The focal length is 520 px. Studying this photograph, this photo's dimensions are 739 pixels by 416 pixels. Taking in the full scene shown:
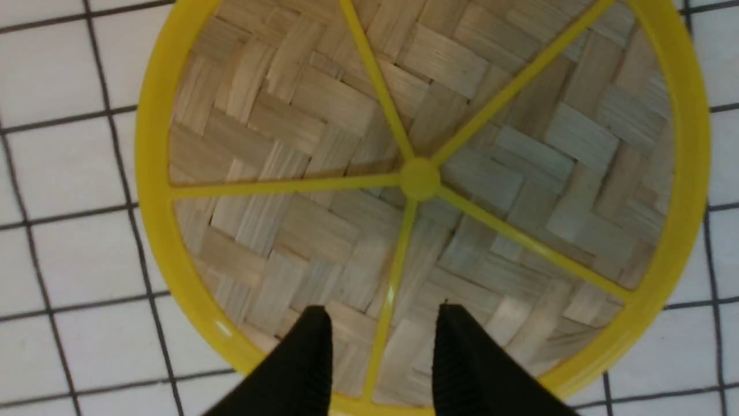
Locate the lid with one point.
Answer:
(323, 115)

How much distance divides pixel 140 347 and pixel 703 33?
0.23 metres

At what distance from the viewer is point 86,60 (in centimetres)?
18.0

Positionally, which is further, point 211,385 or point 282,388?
point 211,385

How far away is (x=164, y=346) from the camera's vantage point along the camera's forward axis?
205 millimetres

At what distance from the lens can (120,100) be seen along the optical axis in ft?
0.60

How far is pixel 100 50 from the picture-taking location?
0.18 meters

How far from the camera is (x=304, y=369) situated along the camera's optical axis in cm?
8.7

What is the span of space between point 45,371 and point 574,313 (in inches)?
8.08

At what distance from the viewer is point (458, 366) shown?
0.09 m

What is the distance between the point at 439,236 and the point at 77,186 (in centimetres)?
13.2

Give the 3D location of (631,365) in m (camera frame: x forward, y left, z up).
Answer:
(0.200, -0.099, -0.058)

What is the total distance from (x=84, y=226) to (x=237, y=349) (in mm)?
73

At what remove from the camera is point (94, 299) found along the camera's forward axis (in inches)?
7.85

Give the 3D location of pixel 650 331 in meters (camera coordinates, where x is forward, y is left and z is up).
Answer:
(0.197, -0.105, -0.044)

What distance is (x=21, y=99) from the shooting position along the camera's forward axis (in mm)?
183
